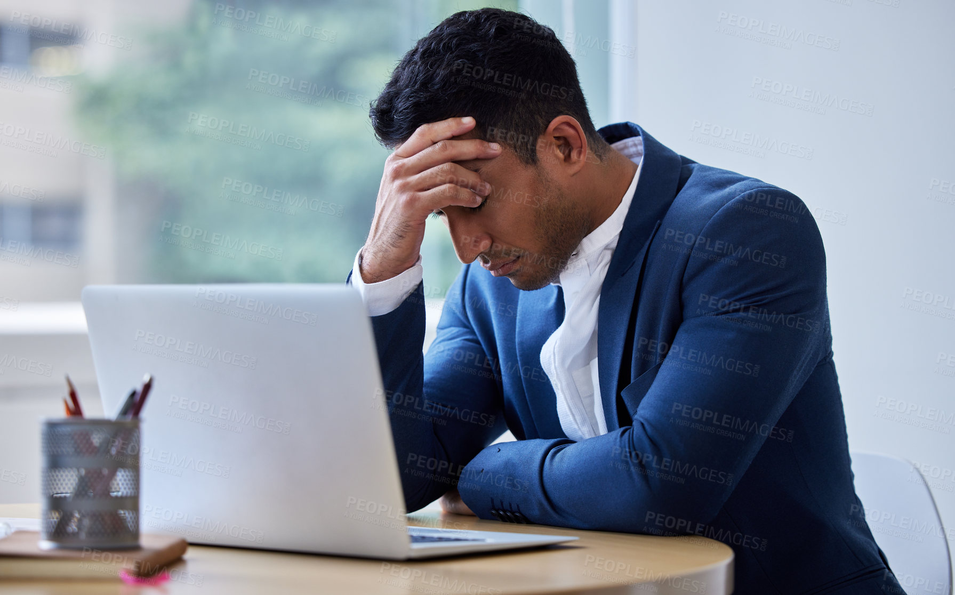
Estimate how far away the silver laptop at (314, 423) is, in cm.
193.3
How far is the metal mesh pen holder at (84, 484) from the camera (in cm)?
187.4
